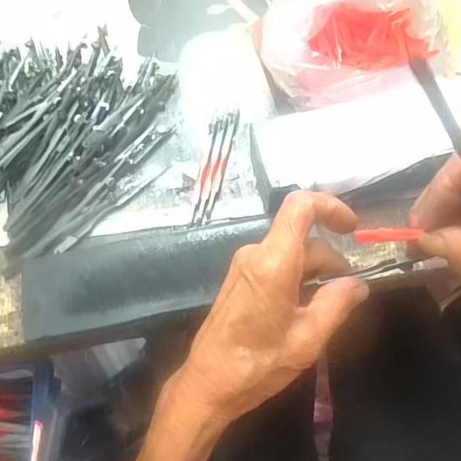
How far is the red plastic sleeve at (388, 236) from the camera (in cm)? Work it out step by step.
Edges: (353, 235), (424, 233)
True size ≈ 3.4 cm
Apparent size = √((424 − 353)² + (235 − 233)²) = 71 px
Focal length ≈ 450 px
Depth = focal length × true size / apparent size = 450 × 3.4 / 71 = 21.5 cm
